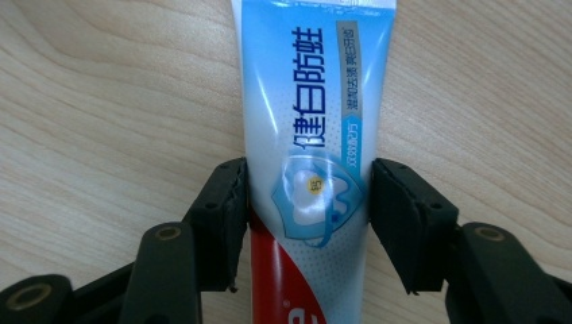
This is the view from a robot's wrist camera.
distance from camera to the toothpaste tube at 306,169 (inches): 3.2
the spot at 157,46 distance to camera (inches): 4.3
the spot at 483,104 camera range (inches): 4.6
